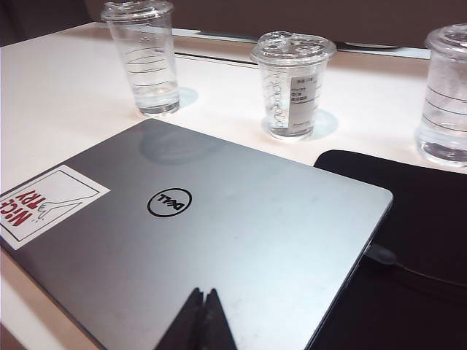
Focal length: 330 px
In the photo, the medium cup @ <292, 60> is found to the right of the gripper.
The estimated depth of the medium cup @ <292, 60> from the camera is fourteen inches.
